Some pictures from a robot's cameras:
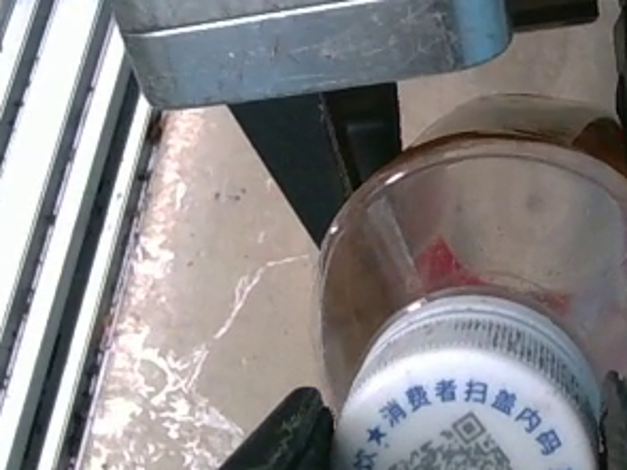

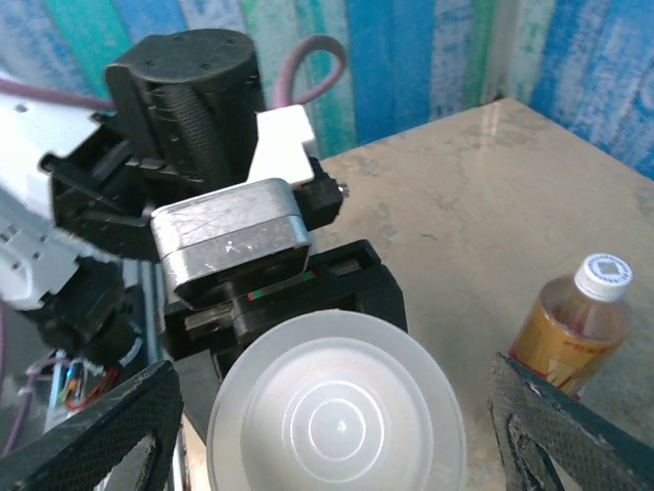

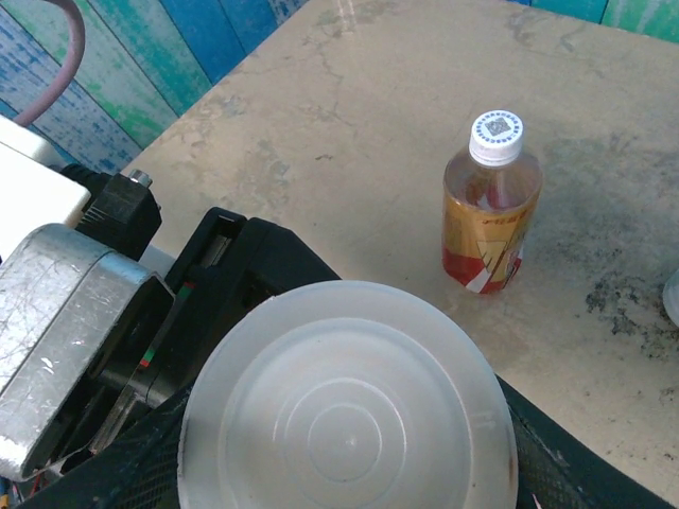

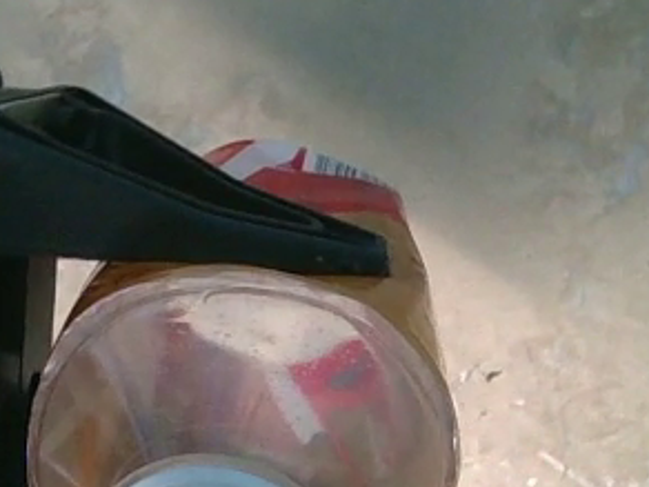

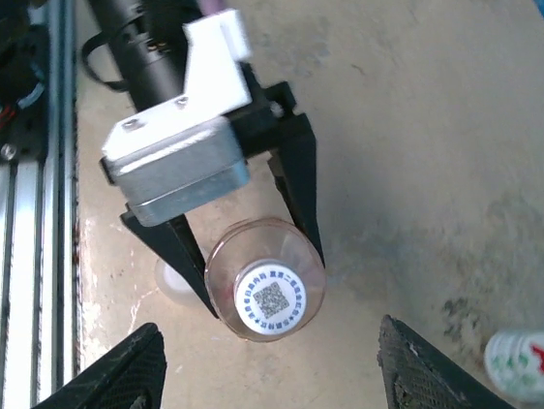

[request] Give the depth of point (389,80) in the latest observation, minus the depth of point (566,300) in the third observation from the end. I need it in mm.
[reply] 160
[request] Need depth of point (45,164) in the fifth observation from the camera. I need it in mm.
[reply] 429
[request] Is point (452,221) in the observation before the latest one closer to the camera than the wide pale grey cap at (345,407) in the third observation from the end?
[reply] no
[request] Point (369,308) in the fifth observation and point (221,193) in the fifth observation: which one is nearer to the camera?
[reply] point (221,193) in the fifth observation
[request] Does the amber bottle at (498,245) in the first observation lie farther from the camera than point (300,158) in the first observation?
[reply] no
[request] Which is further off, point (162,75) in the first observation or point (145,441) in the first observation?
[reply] point (145,441) in the first observation
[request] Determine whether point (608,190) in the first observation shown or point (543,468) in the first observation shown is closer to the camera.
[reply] point (543,468) in the first observation shown
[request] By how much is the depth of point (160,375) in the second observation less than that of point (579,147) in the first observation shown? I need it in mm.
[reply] 39
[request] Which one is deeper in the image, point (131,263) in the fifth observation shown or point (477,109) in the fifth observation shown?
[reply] point (477,109) in the fifth observation shown
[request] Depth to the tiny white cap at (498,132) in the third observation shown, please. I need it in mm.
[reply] 243
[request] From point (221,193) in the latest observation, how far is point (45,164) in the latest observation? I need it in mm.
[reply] 388
